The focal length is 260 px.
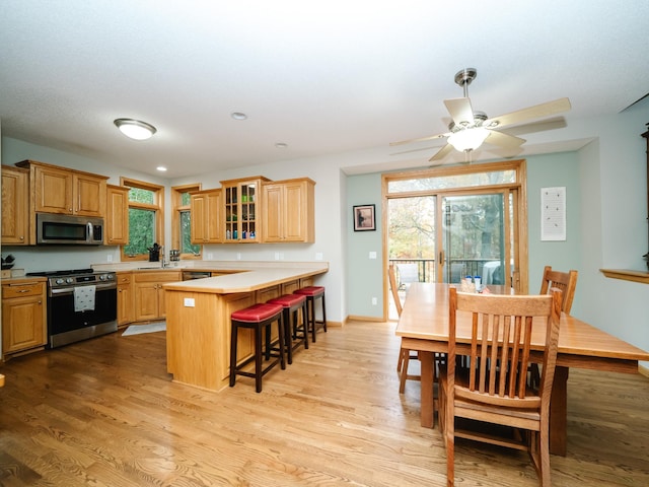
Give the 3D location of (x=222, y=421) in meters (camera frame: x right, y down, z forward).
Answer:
(-0.74, 1.29, 1.85)

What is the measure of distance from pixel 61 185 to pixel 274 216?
9.58ft

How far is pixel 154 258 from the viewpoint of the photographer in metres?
4.84

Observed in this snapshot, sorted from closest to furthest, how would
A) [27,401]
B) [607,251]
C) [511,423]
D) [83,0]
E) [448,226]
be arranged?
[511,423] < [83,0] < [27,401] < [607,251] < [448,226]

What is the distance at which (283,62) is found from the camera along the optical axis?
200 cm

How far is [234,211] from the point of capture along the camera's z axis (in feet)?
14.7

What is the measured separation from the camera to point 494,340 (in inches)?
46.3

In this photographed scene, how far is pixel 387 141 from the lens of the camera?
3625mm

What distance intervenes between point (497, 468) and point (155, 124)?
4294 mm

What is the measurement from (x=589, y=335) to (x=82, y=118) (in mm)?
4746

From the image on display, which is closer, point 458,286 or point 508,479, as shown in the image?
point 508,479

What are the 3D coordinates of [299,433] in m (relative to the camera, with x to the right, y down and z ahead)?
(-0.17, 1.28, 1.72)

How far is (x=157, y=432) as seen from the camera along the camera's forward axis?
1742 mm

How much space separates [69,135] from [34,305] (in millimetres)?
2169

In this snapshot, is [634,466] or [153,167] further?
[153,167]

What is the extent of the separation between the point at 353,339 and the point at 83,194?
14.6ft

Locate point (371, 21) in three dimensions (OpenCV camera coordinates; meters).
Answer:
(0.30, -1.43, 1.65)

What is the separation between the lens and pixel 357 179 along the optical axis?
4.39 meters

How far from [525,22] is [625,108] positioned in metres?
2.19

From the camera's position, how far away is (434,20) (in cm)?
165

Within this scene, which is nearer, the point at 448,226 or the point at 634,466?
the point at 634,466

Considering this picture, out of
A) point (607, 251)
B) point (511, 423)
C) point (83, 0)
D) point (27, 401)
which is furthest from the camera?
point (607, 251)

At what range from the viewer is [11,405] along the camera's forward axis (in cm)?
204
